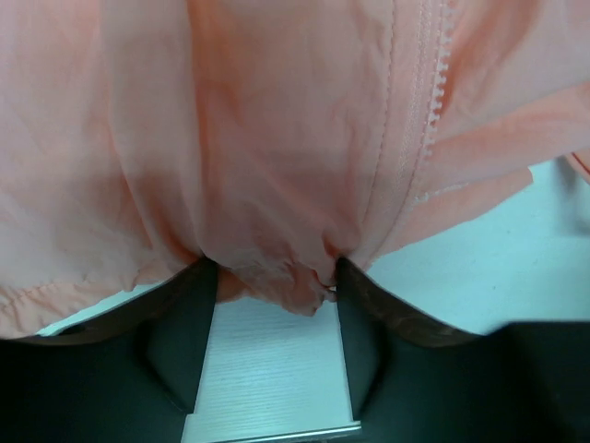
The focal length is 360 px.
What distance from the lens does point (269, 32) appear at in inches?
4.10

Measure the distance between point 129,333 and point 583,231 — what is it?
0.209 metres

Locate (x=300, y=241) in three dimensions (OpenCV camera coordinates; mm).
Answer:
(4, 5, 122)

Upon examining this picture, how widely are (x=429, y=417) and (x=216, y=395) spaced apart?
7.21 inches

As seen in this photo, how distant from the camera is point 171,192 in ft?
0.380

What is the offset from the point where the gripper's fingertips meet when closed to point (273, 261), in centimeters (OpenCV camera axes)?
(0.0, -0.4, -2.3)

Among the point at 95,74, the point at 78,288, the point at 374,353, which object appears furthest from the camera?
the point at 78,288

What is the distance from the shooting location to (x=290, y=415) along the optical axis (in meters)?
0.234

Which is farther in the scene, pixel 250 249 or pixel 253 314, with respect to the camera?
pixel 253 314

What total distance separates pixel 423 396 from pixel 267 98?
90 mm

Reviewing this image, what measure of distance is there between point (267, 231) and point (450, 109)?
0.068m

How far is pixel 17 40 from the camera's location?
4.12 inches

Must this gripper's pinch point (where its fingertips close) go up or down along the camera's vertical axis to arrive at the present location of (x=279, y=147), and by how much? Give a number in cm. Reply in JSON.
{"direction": "up", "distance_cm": 4.2}

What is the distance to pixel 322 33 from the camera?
0.104m

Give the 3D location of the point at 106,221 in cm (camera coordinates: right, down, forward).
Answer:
(-6.2, -0.1, 12.2)

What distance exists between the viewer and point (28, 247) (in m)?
0.124

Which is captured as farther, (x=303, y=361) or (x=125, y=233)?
(x=303, y=361)

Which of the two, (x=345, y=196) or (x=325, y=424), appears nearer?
(x=345, y=196)

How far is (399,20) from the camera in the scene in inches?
3.95

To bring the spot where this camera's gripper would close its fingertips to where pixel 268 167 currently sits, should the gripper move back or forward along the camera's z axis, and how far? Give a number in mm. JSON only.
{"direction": "back", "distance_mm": 32}

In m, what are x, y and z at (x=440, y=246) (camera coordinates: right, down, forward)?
(0.073, 0.011, 0.174)

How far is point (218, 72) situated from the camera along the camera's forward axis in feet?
0.354

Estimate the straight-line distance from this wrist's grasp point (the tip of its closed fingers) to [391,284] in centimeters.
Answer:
6.8

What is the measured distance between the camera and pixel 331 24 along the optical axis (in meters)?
0.103

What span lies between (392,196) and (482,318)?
0.130 meters

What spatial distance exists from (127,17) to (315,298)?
4.19 inches

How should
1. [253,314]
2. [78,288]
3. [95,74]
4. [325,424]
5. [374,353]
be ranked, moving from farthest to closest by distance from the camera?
[325,424] → [253,314] → [78,288] → [95,74] → [374,353]
